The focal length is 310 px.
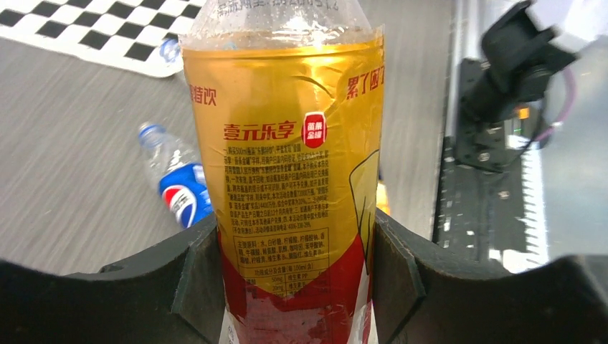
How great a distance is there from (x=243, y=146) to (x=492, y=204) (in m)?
0.402

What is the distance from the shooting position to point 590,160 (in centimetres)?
43.0

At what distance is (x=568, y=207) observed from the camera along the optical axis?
0.396 m

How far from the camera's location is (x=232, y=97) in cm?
7.9

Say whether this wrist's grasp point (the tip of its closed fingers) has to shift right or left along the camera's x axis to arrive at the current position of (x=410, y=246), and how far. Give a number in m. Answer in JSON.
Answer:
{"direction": "right", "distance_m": 0.035}

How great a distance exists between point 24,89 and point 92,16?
0.161 meters

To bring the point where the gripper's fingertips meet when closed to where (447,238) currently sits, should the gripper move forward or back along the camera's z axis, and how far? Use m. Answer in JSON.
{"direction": "forward", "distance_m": 0.219}

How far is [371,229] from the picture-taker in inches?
4.35

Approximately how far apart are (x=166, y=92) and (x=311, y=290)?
0.420 meters

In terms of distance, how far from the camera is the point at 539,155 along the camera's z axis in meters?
0.429

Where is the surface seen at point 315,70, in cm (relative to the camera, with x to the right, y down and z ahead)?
(0.3, -2.6, 7.7)

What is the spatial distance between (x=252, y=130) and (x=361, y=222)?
0.047 m

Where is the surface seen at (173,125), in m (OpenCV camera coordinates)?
(-0.177, -0.065, 0.417)

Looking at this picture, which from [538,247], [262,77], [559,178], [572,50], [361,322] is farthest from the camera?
[559,178]

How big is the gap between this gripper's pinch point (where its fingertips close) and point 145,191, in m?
0.293

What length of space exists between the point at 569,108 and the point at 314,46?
57.0 cm

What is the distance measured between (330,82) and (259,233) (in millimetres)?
48

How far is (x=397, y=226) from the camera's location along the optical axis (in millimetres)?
112

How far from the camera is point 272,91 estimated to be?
7.8cm

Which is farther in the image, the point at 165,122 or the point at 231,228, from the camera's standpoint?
the point at 165,122

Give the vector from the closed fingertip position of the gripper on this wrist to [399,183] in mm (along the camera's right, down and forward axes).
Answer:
(126, -5, 249)

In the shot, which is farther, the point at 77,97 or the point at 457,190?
the point at 77,97

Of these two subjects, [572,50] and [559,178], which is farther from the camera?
[559,178]

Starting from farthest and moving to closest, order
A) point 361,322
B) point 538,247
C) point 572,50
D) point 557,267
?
point 538,247 > point 572,50 > point 361,322 > point 557,267

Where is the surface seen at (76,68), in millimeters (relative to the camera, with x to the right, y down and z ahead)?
(-335, -154, 451)

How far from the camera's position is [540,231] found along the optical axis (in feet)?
1.240

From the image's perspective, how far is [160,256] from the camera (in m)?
0.083
